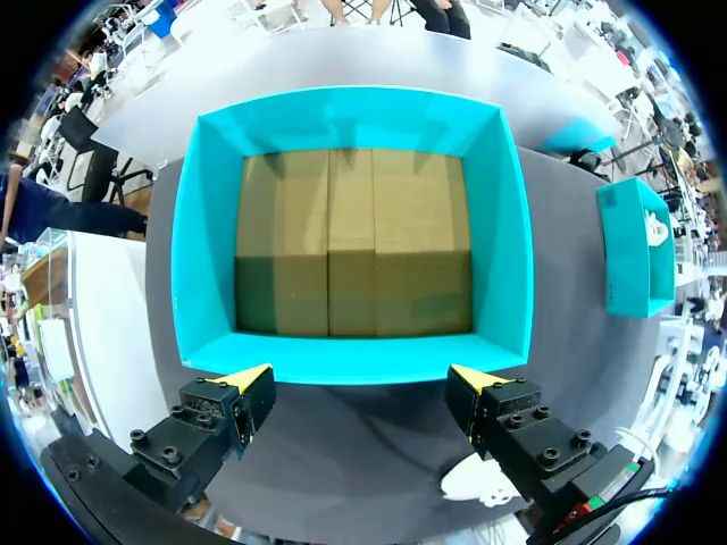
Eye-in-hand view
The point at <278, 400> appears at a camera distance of 0.333 metres.
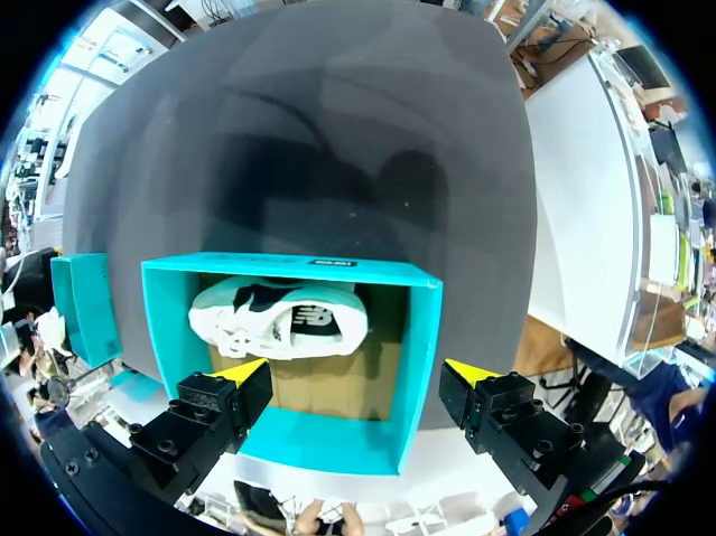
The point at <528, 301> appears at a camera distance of 0.353 metres.
